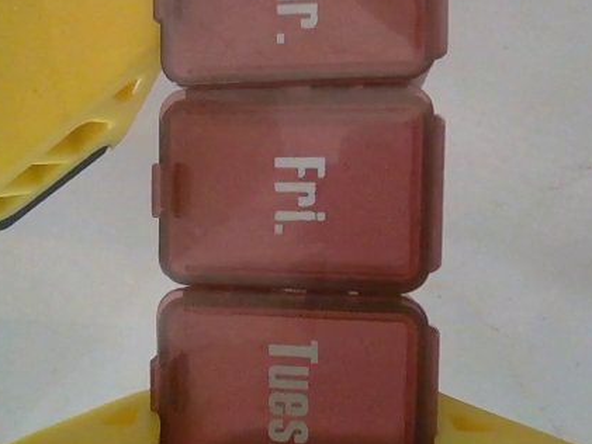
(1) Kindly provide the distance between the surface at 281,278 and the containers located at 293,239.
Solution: 0.6 centimetres
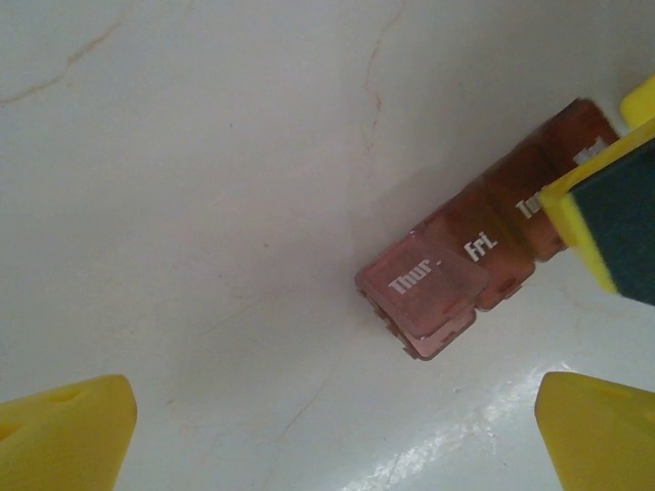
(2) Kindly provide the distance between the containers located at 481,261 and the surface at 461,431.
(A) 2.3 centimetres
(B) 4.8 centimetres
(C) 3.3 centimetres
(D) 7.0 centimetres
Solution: D
